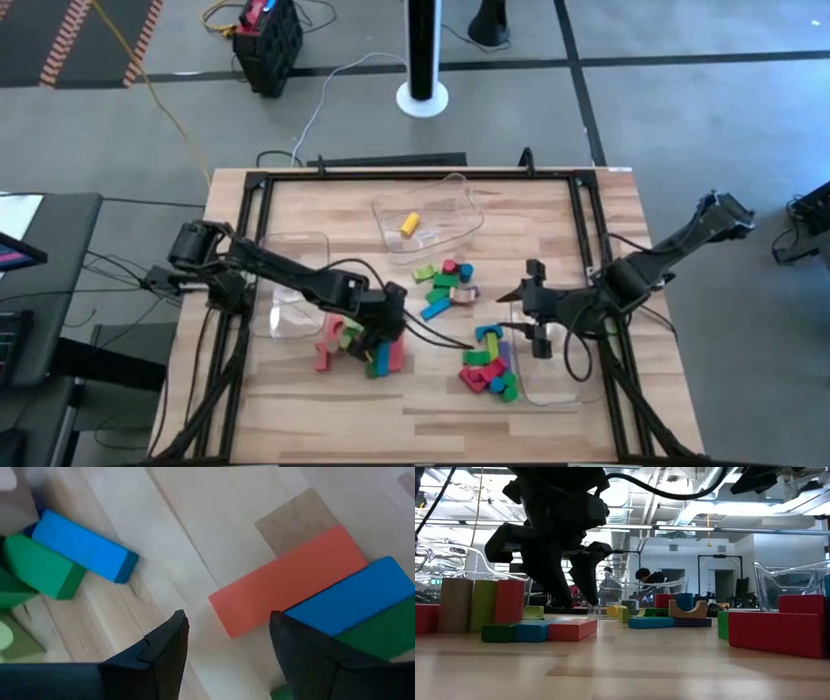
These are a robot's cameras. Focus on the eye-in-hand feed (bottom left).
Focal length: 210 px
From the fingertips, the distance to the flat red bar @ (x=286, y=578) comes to 4.5 cm.
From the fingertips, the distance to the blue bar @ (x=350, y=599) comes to 7.2 cm.
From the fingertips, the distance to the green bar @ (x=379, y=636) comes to 8.5 cm.
